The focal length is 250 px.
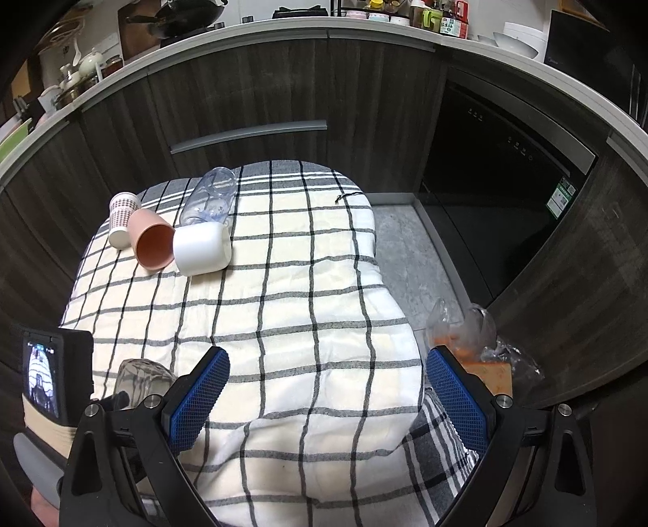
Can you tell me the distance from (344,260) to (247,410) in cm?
22.1

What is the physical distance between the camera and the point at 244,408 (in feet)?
0.733

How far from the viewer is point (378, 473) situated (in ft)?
0.578

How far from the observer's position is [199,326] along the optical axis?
0.275 metres

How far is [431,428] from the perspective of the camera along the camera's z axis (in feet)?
0.643

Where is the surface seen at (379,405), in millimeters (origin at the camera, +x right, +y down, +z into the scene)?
(53, 129, 228)

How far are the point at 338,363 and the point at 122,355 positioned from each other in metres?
0.291

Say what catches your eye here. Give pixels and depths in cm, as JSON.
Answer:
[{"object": "cloth", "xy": [307, 307], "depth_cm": 29.2}, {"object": "plastic bag", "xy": [474, 328], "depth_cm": 59.7}]

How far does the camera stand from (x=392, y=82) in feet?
2.063

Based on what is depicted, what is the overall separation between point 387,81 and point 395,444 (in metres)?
0.941

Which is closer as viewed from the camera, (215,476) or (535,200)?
(215,476)

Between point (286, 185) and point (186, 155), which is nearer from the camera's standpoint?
point (286, 185)

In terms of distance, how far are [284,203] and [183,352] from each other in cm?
28.0

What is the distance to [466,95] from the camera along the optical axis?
514 mm

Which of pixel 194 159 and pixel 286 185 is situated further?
pixel 194 159

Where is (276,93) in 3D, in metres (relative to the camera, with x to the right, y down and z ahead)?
(-0.168, -0.608, 0.638)

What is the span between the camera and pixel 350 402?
23.0cm

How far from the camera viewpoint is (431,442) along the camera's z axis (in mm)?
184
